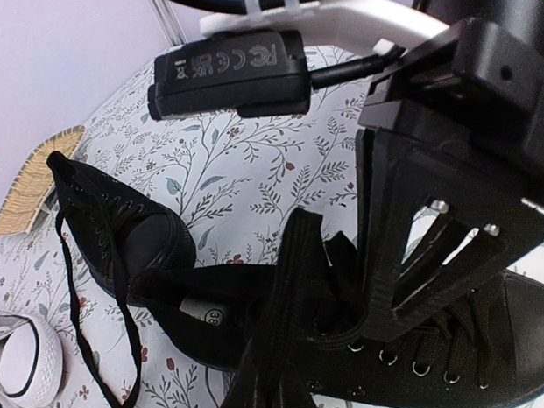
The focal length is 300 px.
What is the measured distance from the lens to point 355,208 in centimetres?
22.3

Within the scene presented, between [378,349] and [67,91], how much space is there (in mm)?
625

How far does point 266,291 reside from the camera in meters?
0.153

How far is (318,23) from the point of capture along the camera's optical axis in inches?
3.02

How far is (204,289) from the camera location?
149 millimetres

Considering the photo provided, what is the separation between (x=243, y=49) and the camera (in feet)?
0.247

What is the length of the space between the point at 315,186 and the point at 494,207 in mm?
180

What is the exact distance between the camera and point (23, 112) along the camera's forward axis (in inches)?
15.17

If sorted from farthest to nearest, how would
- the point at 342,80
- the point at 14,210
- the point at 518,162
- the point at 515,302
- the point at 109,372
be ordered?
the point at 14,210 > the point at 109,372 > the point at 515,302 > the point at 342,80 > the point at 518,162

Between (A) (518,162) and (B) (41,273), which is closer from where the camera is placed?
(A) (518,162)

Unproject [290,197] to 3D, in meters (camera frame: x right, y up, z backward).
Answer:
(0.015, 0.005, -0.247)

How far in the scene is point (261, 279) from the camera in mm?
162

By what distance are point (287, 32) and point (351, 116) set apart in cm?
23.0

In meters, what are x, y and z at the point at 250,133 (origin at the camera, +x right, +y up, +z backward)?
(-0.024, 0.076, -0.316)

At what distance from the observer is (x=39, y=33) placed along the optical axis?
36.6 cm

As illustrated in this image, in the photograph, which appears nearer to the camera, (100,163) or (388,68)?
(388,68)

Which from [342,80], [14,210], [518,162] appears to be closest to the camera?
[518,162]

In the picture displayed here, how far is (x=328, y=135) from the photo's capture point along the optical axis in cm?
28.2

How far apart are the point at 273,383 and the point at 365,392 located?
2.89 inches

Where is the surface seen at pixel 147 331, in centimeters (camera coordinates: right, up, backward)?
(-9.6, -9.9, -20.3)

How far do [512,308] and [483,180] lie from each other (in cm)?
9.6

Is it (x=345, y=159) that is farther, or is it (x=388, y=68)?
(x=345, y=159)

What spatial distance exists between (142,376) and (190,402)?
4.5 cm
